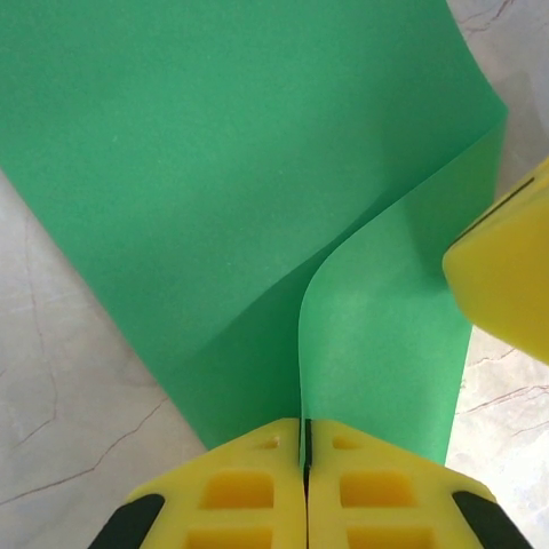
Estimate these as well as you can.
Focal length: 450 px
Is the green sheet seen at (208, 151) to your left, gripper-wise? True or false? True
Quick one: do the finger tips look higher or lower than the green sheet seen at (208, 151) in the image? Lower
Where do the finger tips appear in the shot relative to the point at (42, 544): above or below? Above
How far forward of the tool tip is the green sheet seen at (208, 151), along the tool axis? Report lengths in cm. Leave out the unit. 2
